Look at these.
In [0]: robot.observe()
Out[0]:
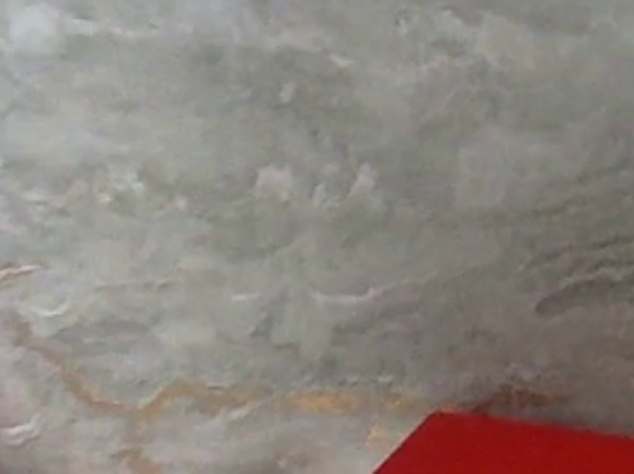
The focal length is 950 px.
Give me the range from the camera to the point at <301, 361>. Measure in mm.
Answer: 121 mm
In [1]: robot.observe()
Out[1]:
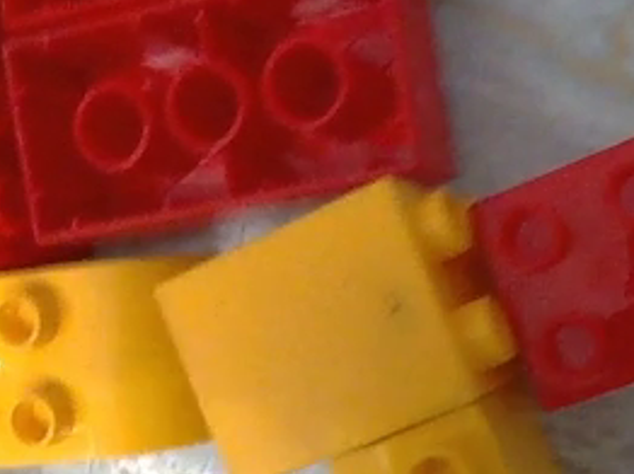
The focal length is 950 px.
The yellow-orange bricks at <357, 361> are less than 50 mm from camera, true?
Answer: nope
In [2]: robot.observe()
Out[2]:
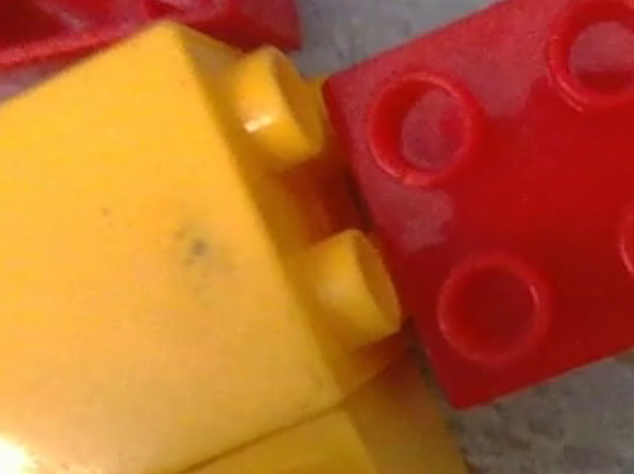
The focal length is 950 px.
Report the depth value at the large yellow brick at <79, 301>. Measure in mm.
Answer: 77 mm
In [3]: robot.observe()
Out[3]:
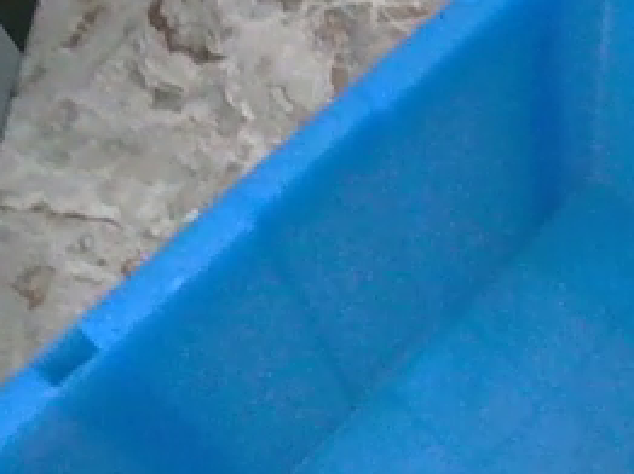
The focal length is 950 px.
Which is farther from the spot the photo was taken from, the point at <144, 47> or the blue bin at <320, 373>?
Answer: the point at <144, 47>
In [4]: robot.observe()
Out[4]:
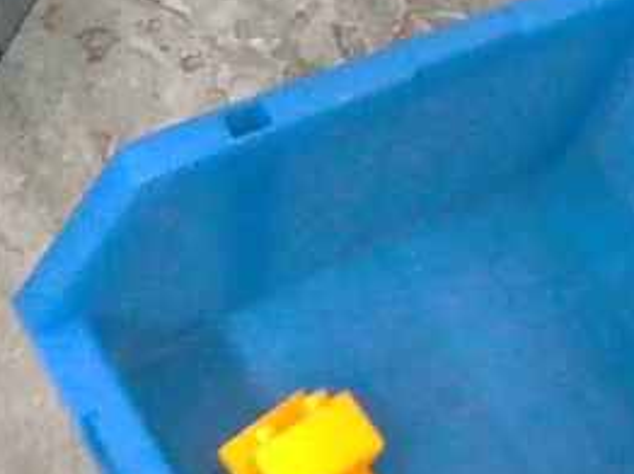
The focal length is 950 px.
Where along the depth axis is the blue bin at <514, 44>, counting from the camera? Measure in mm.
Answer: 272 mm
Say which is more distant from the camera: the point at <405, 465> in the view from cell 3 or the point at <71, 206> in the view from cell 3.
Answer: the point at <71, 206> in the view from cell 3
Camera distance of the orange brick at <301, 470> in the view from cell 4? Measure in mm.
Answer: 252 mm
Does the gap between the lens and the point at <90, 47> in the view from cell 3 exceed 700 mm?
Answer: nope
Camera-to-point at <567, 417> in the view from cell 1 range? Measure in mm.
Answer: 146 mm
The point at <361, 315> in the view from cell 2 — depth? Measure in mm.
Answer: 75 mm
